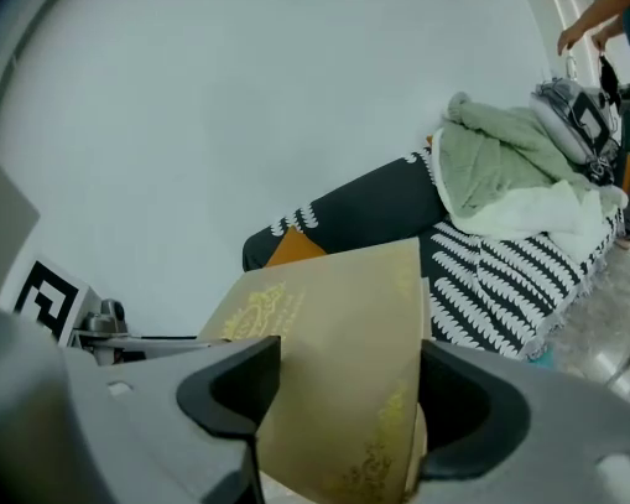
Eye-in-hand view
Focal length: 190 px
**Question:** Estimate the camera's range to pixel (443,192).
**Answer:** roughly 55.7 centimetres

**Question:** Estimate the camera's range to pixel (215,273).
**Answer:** roughly 82.9 centimetres

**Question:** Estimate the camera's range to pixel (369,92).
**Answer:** roughly 52.4 centimetres

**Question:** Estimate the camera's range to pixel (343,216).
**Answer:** roughly 67.2 centimetres

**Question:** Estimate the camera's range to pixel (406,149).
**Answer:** roughly 62.7 centimetres

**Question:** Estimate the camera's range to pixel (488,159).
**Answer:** roughly 41.6 centimetres

